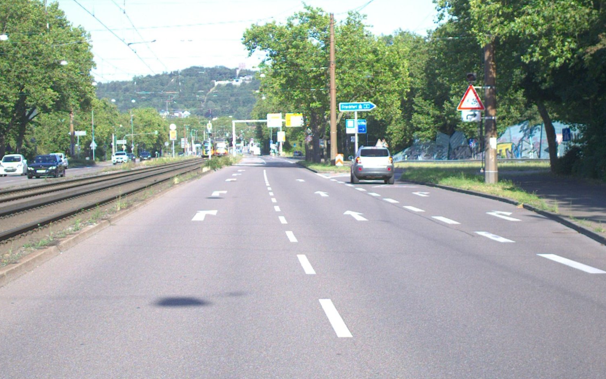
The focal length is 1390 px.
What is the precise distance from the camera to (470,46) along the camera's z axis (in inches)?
2643

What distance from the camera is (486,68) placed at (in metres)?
66.9

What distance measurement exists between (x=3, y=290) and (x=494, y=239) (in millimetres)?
10609

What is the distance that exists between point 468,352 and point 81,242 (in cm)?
1225

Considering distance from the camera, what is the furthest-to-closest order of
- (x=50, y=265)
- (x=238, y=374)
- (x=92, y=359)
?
(x=50, y=265) > (x=92, y=359) > (x=238, y=374)

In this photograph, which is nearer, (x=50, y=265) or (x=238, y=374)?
(x=238, y=374)

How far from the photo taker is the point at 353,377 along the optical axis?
9256 millimetres

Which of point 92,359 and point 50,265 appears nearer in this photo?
point 92,359

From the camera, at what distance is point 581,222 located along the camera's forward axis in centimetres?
2801

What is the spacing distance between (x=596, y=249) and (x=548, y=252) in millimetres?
1106

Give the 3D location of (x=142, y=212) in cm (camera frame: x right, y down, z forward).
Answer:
(-359, 52, 3119)

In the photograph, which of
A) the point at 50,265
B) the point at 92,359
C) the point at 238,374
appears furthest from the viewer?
the point at 50,265

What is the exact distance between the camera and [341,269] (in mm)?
17384

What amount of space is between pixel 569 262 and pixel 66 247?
7.09m

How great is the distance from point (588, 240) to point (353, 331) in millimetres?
12159

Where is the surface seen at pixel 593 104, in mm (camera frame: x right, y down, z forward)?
(13768, -4013, 66036)

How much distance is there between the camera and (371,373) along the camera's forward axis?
9.31m

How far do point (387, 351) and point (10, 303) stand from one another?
4.64m

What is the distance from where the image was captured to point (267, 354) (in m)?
10.2

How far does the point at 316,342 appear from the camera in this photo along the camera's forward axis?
35.2 feet

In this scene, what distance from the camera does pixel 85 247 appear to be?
20.6 m

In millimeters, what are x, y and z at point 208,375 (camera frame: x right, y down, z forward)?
(-622, 1223, 9228)
